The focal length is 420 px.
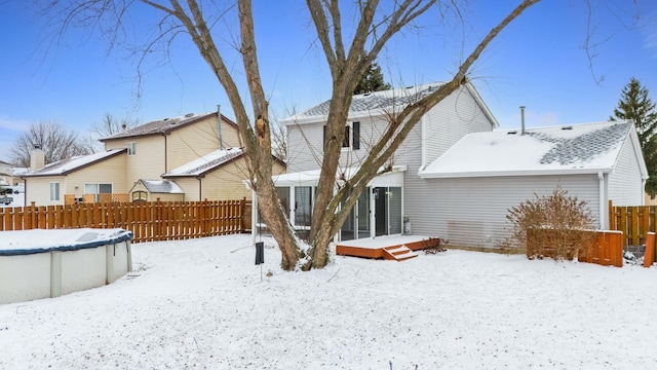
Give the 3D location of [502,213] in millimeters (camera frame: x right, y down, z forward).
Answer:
(5201, 844, 12477)

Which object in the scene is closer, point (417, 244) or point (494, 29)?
point (494, 29)

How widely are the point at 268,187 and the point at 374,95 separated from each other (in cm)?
1048

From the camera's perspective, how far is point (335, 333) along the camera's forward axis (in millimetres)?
5059

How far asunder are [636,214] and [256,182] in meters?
9.88

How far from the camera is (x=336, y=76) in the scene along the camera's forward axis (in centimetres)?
830

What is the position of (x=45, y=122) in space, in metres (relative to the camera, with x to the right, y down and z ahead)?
(-32.50, -7.14, 47.97)

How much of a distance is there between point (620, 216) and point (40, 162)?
32.8m

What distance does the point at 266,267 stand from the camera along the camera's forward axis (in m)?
8.22

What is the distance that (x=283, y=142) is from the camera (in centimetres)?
2239

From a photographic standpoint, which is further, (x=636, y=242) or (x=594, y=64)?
(x=636, y=242)

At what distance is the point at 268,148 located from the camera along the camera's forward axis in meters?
7.46

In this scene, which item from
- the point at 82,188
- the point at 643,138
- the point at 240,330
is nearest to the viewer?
the point at 240,330

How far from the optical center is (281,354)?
457 cm

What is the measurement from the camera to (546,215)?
963cm

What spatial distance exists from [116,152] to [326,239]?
21072mm

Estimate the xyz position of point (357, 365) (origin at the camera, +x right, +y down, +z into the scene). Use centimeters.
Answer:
(30, 186, 431)

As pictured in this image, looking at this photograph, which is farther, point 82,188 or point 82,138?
point 82,138

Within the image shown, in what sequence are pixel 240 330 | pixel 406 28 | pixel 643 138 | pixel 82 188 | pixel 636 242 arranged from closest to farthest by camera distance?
pixel 240 330
pixel 406 28
pixel 636 242
pixel 82 188
pixel 643 138

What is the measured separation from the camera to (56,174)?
22734 millimetres

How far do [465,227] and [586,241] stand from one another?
415 centimetres

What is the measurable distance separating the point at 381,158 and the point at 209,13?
4176mm

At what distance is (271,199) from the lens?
7473 millimetres
